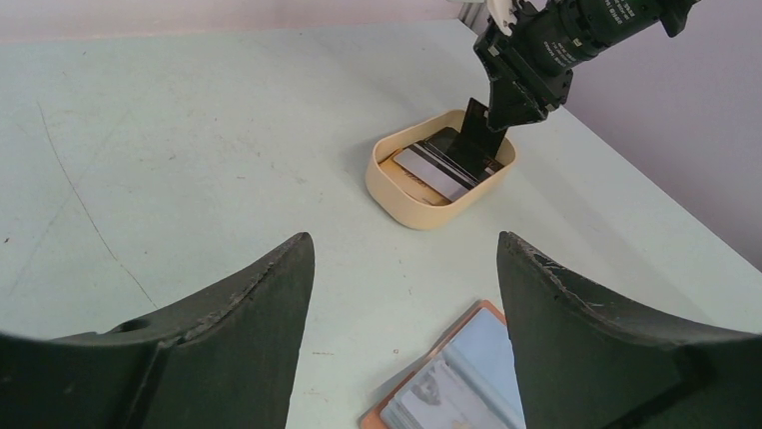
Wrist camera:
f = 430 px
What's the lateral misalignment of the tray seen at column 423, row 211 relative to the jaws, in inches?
That's 0.6 in to the right.
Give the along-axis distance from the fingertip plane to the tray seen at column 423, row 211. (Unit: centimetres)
Approx. 16.1 cm.
